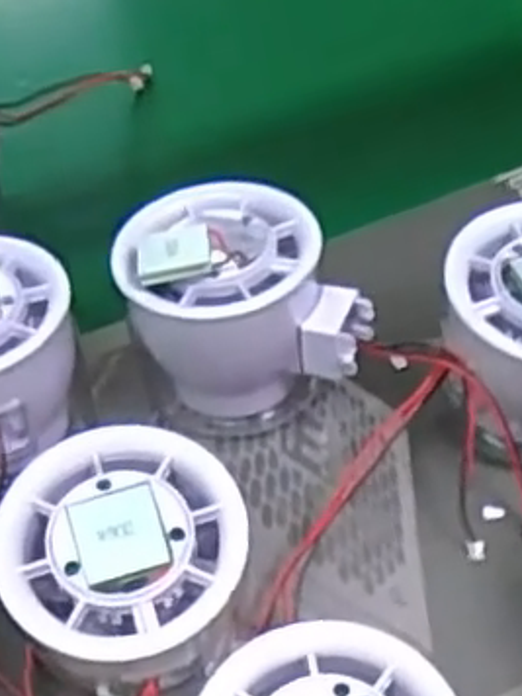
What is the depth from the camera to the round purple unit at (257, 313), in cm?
33.5
